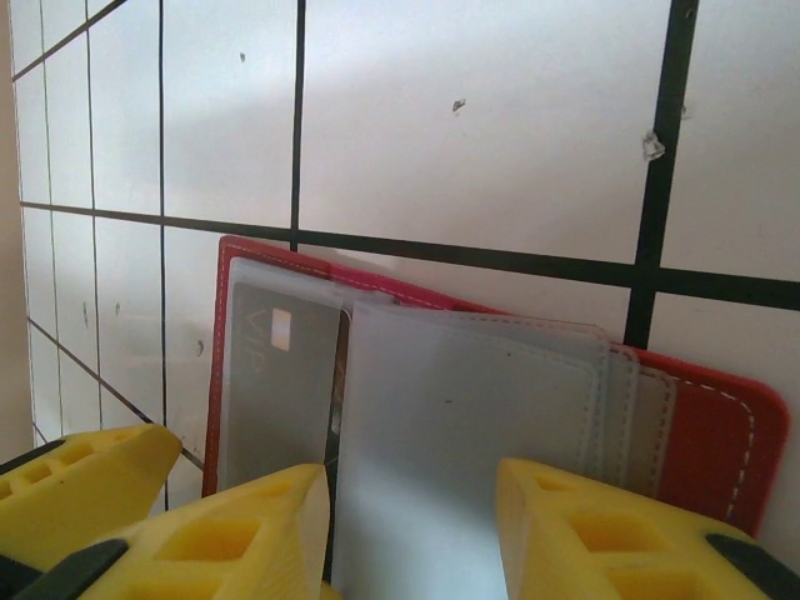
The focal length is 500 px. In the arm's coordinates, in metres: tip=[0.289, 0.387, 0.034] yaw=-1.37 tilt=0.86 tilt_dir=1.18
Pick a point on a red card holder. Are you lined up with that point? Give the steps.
Red card holder: at (729, 431)
Spot straight below the gripper: (450, 470)
Offset right in the picture ≈ 0.048 m
Offset up in the picture ≈ 0.015 m
Picture right, in the arm's axes = (cos(yaw), sin(yaw)) = (cos(-1.37), sin(-1.37)) = (0.199, -0.980)
Picture up, in the arm's axes = (-sin(yaw), cos(yaw)) = (0.980, 0.199)
Move = offset right × picture right + offset up × picture up = 0.048 × (0.199, -0.980) + 0.015 × (0.980, 0.199) = (0.024, -0.044) m
New position = tip + move = (0.289, 0.387) + (0.024, -0.044) = (0.313, 0.343) m
Length of the move = √(0.024² + (-0.044)²) = 0.050 m
Lined up (within 0.02 m)? 0.050 ≥ 0.02, so no
